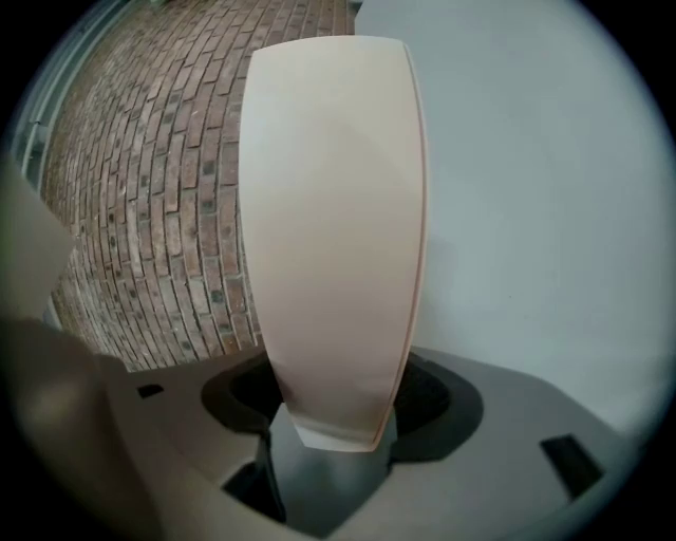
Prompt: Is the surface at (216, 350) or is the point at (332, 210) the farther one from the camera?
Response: surface at (216, 350)

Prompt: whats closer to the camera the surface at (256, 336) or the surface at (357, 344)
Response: surface at (357, 344)

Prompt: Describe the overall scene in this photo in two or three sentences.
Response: A fisheye view from a gripper shows a pale, smooth panel-like object with curved sides in the centre, in front of the gripper's grey and black parts. Behind it, a brick surface fills much of the left side, while a plain pale bluish-grey surface fills the right. The corners of the image are dark.

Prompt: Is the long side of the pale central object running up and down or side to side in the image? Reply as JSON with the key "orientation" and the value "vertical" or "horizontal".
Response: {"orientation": "vertical"}

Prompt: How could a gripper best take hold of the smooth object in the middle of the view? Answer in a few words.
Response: Grip gently by its opposite sides.

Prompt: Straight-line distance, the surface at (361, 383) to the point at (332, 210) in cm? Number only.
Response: 7.0

